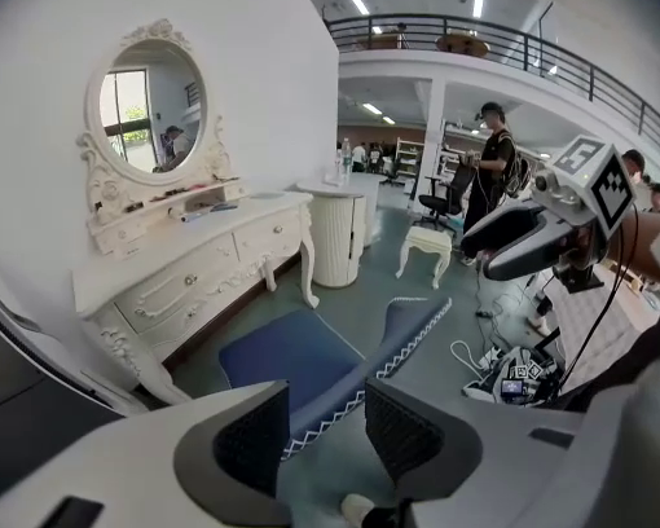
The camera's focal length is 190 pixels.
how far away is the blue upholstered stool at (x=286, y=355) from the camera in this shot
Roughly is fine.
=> ~57 centimeters
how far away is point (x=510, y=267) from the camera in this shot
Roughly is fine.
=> ~14 centimeters
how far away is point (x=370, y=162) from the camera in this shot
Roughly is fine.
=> ~476 centimeters
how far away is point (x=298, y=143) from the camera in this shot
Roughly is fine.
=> ~141 centimeters
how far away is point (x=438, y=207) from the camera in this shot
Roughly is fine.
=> ~245 centimeters
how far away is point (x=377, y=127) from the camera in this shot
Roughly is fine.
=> ~456 centimeters
